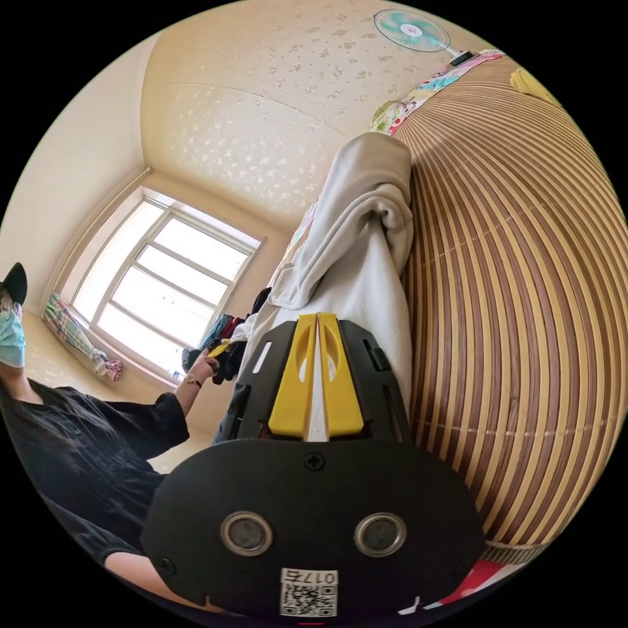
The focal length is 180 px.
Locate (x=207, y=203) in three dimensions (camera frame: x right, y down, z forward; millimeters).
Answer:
(-1376, -1555, 1894)

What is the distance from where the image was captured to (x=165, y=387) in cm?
159.0

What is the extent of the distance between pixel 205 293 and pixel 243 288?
510 mm

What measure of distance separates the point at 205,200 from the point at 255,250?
41.31 inches

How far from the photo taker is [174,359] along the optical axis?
1.764 metres

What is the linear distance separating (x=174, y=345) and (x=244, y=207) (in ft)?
6.322

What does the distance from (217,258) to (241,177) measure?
105.1 cm

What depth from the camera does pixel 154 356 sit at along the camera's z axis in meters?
1.649

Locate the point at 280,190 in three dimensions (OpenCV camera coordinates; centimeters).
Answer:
(-34.7, -142.8, 169.9)

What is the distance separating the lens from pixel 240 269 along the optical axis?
219.7 centimetres

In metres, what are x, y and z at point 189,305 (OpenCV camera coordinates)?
(-1.485, -0.185, 1.929)

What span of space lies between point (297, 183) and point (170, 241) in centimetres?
182.4

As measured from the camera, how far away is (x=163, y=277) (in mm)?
1815

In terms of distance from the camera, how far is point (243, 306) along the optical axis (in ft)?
6.673

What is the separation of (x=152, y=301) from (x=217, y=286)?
0.863 m

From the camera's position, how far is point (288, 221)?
2079 millimetres

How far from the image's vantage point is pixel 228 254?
2.204 metres

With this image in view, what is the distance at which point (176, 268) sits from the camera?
1896mm
